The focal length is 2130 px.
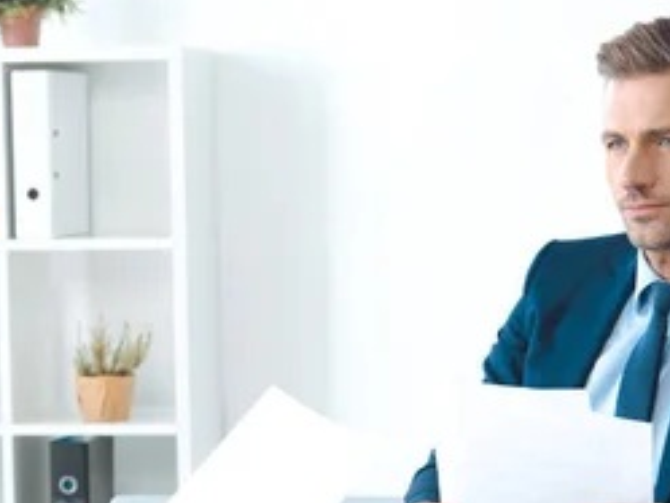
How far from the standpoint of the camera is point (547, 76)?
4.45 meters

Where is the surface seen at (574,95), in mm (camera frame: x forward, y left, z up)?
(4437, -493, 320)

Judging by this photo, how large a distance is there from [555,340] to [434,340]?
1.77 metres

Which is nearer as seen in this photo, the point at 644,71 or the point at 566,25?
the point at 644,71

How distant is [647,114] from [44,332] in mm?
2285

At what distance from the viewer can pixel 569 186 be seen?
4454mm

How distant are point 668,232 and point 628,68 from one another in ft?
0.72

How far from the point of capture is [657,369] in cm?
265

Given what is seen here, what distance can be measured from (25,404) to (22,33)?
0.82 metres

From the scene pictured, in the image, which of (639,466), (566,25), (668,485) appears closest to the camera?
(639,466)

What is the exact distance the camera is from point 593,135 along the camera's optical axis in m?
4.43

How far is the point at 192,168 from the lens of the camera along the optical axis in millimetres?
4421

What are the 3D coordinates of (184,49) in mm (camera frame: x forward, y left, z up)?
(4359, 307, 411)

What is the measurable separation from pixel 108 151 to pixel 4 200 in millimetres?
316

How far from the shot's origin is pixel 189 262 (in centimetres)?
441

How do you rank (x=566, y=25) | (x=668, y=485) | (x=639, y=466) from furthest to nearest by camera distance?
(x=566, y=25) > (x=668, y=485) > (x=639, y=466)

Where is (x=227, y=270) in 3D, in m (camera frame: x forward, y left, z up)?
(4.63, 0.23, -0.04)

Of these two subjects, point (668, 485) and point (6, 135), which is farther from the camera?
point (6, 135)

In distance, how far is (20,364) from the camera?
4.70 m

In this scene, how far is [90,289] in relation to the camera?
4.69 m

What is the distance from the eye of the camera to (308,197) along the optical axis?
4.57m

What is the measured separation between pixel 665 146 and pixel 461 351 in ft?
6.18

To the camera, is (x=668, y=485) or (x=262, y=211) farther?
(x=262, y=211)
